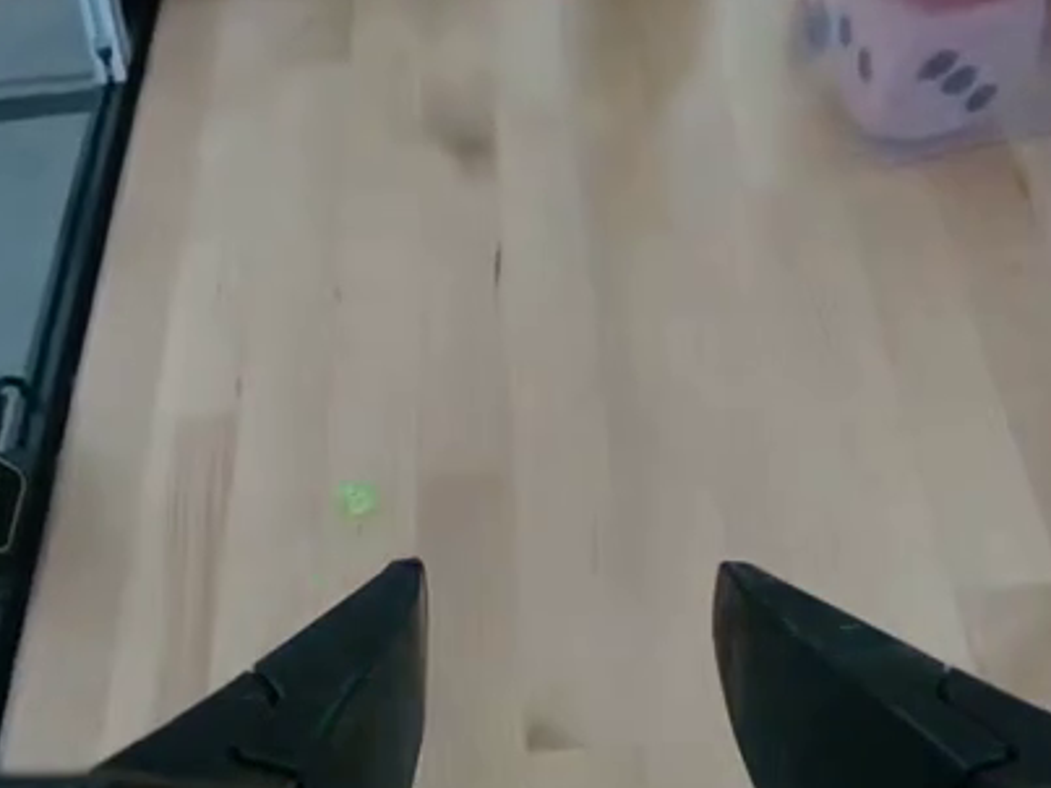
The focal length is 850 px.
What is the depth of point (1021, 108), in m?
0.461
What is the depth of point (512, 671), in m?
0.365
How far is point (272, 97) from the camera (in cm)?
54.2
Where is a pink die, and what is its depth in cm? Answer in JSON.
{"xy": [927, 63], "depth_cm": 42.3}
